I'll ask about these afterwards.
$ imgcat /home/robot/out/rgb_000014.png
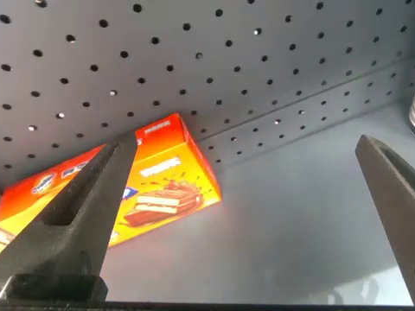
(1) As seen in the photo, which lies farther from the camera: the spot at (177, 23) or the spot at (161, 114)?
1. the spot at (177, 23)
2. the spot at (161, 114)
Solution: 2.
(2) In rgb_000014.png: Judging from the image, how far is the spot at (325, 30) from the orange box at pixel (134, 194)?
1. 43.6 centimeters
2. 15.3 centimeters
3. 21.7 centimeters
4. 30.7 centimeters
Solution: 3.
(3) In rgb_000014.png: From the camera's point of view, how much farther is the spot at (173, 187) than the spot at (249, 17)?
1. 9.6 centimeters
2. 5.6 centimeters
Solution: 2.
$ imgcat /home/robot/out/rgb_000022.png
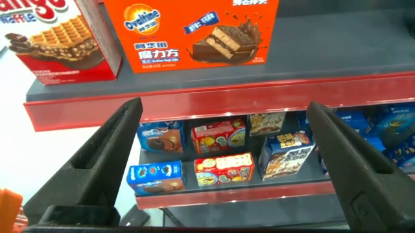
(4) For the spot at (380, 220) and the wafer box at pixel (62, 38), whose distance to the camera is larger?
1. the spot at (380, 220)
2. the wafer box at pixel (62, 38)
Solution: 2.
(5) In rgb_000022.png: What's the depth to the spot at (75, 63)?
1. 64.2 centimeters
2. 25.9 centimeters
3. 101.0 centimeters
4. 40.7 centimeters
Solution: 2.
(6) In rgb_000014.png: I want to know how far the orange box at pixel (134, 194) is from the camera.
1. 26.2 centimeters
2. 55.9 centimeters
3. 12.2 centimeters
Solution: 1.
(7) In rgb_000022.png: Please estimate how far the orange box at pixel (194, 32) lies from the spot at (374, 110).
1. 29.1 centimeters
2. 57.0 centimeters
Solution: 2.
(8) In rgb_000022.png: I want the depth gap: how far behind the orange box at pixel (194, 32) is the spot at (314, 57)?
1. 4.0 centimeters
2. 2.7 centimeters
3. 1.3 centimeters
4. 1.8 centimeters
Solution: 1.
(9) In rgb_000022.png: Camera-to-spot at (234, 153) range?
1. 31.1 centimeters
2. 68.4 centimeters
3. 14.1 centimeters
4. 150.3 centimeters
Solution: 2.
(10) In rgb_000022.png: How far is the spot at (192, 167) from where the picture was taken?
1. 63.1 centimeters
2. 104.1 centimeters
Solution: 1.
